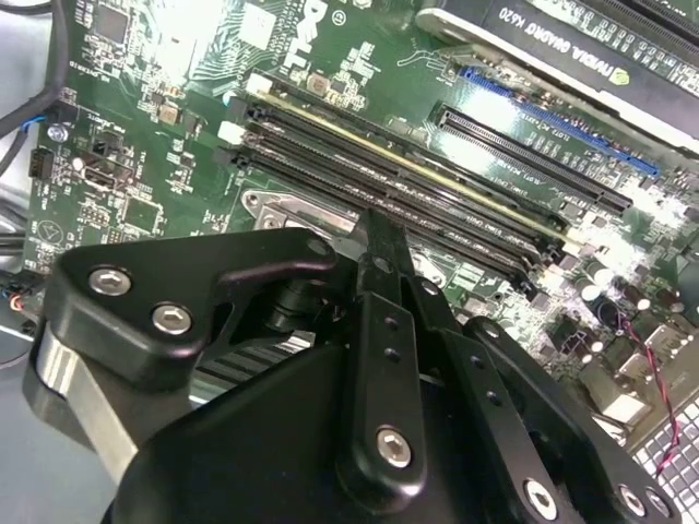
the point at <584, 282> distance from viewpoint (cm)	20.4
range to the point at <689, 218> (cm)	19.3
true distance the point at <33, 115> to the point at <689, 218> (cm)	27.7
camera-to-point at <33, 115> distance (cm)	16.2
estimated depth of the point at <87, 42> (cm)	17.2
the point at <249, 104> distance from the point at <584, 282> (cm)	17.0
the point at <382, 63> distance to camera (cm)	17.0
